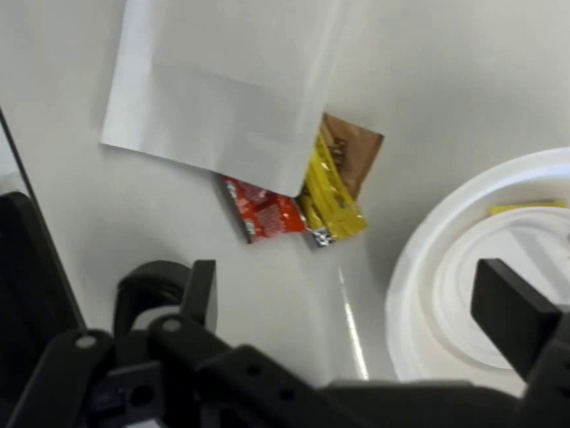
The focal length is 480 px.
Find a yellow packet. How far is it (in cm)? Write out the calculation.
Pixel: (331, 210)
Edge pixels: (299, 203), (342, 181)
Apparent span = √((342 - 299)² + (203 - 181)²) = 48 px
True span ≈ 2.6 cm
Depth = focal length × true span / apparent span = 480 × 2.6 / 48 = 26.0 cm
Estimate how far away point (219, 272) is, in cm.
28.6
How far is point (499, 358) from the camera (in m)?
0.275
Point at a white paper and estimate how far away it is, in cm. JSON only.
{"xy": [229, 46], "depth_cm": 24.3}
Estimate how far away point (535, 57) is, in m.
0.240
